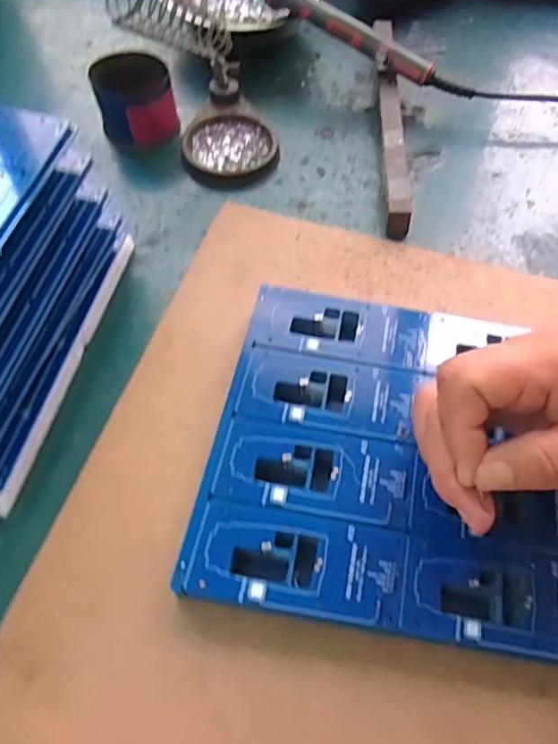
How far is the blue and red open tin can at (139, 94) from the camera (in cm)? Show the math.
Opposite edges: (122, 52), (146, 149)
Real span ≈ 7.0 cm
Span in the image = √((146 − 122)² + (149 − 52)²) = 100 px
Focal length ≈ 580 px
Depth = focal length × real span ÷ span in the image = 580 × 7.0 ÷ 100 = 40.6 cm
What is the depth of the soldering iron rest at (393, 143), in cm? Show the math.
Opposite edges: (386, 19), (401, 240)
Real span ≈ 16.6 cm
Span in the image = √((401 − 386)² + (240 − 19)²) = 222 px
Depth = focal length × real span ÷ span in the image = 580 × 16.6 ÷ 222 = 43.4 cm
